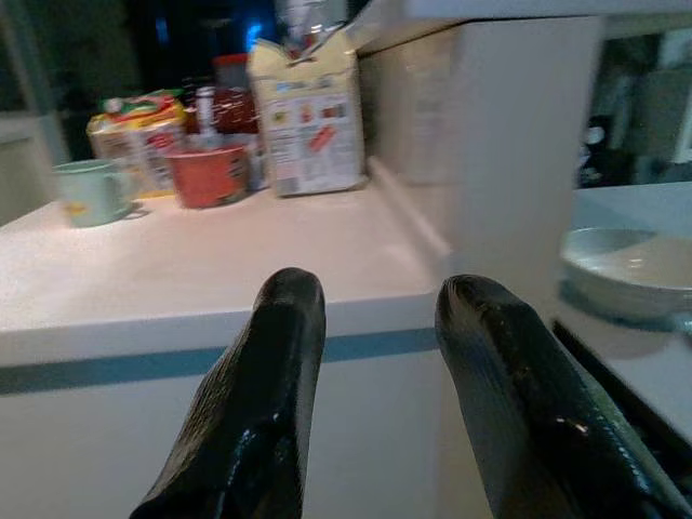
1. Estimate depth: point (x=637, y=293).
Approximately 38.3 centimetres.
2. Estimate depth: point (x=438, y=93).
Approximately 33.1 centimetres.
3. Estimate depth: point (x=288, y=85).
Approximately 58.4 centimetres.
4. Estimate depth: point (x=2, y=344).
Approximately 34.0 centimetres.
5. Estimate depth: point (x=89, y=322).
Approximately 34.2 centimetres.
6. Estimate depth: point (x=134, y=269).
Approximately 44.0 centimetres.
